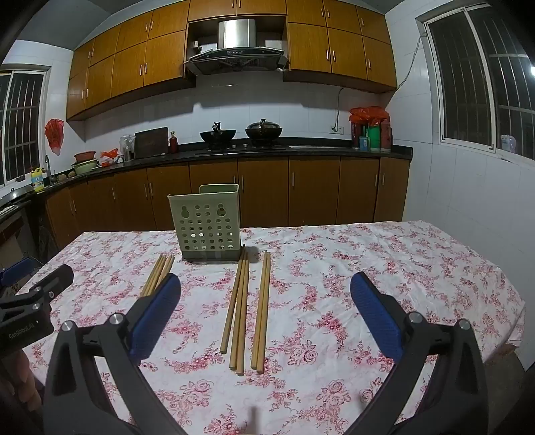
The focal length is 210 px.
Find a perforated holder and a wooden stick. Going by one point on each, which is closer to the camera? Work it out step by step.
Perforated holder: at (207, 216), depth ≈ 37.3 cm
Wooden stick: at (223, 348), depth ≈ 21.7 cm
Compare the depths: 21.7 < 37.3
Closer to the camera: wooden stick
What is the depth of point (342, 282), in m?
0.335
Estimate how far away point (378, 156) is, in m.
1.517
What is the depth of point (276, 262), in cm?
40.7
